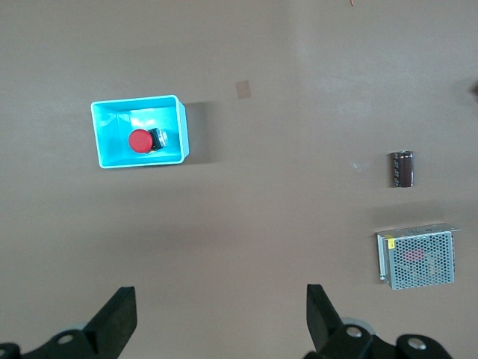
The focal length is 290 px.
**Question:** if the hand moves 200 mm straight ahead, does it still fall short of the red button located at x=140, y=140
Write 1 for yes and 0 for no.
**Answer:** 1

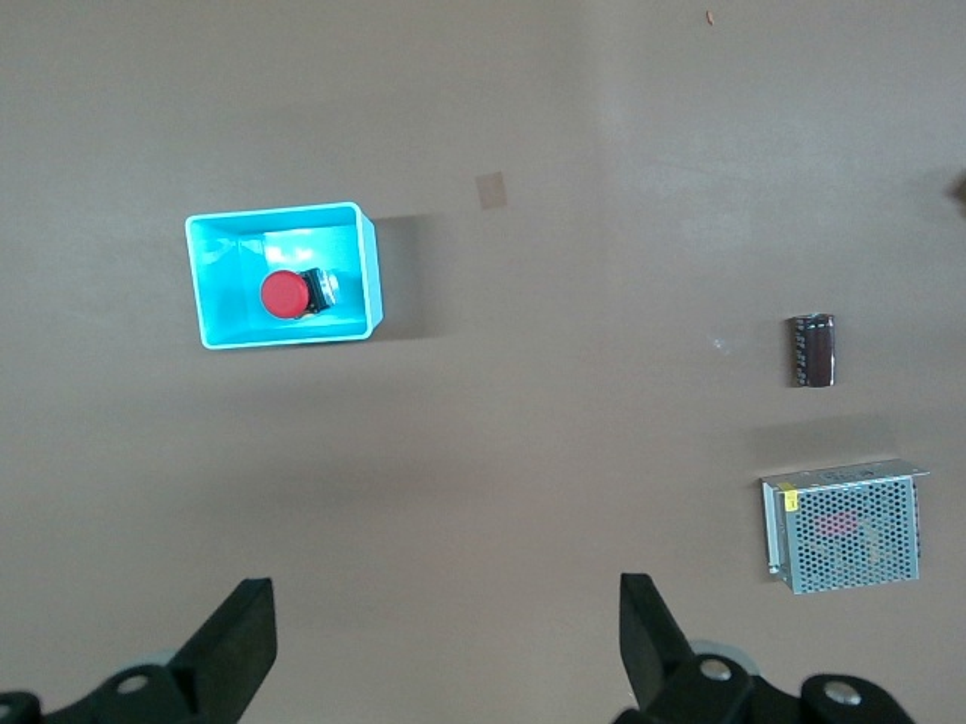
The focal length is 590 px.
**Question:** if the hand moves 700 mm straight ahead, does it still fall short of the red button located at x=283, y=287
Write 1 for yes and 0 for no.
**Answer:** 0

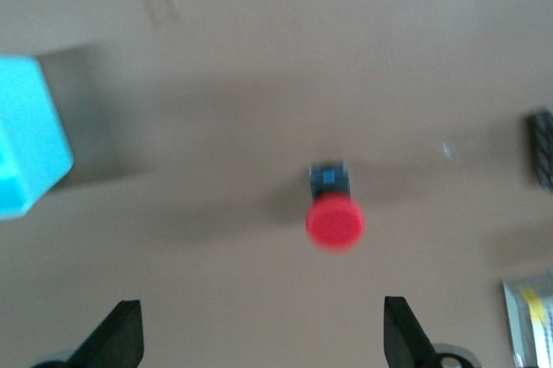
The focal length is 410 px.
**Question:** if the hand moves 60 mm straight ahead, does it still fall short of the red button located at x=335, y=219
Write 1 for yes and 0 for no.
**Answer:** 1

